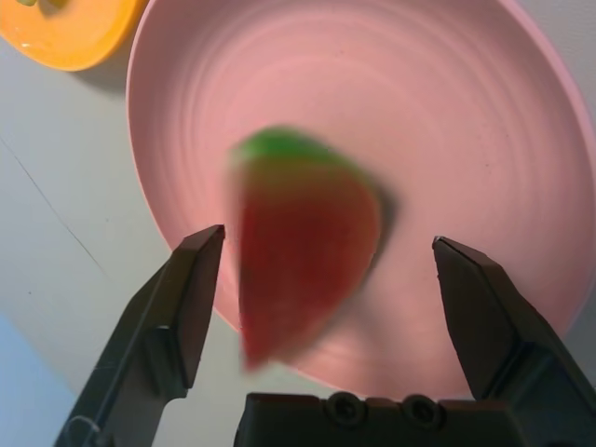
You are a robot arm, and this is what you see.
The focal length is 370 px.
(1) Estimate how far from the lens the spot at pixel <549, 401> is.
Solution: about 74 mm
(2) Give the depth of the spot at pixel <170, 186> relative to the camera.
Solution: about 196 mm
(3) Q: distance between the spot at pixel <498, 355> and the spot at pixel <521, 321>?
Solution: about 10 mm
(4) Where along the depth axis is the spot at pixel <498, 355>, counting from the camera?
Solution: about 84 mm
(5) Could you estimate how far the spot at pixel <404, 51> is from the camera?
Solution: about 117 mm
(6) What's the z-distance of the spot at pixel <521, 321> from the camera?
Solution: about 81 mm
